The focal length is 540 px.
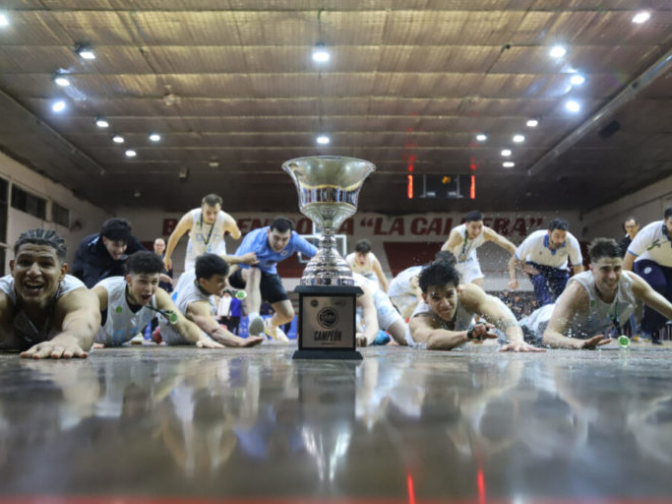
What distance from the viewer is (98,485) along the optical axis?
0.45 m

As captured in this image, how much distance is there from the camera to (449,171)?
450 inches

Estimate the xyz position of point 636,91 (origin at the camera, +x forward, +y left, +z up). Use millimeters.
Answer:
(7273, -3979, 2134)

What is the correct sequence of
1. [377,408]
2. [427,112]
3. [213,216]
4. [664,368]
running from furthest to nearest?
[427,112] → [213,216] → [664,368] → [377,408]

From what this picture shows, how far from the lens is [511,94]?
25.0 ft

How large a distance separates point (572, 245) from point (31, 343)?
4777 millimetres

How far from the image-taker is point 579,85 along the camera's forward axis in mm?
7315

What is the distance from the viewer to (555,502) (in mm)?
416

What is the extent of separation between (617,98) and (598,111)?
591 millimetres

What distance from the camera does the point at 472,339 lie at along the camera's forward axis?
2466mm

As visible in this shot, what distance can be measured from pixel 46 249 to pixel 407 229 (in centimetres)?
1406

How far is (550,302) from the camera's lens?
576 centimetres

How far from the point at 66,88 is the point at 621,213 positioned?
13021 millimetres

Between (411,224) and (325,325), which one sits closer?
(325,325)

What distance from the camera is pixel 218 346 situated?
3.18 meters

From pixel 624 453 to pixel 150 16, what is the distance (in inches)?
237

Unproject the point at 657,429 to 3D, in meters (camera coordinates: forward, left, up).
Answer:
(0.68, -0.40, -0.22)

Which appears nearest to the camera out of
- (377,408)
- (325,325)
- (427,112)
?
(377,408)

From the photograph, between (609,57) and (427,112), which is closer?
(609,57)

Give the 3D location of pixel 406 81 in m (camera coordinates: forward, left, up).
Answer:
(7.16, -0.93, 2.24)

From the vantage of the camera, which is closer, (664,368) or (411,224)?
(664,368)

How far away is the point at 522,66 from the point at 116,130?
6.39 metres

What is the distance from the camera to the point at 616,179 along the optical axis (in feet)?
40.5
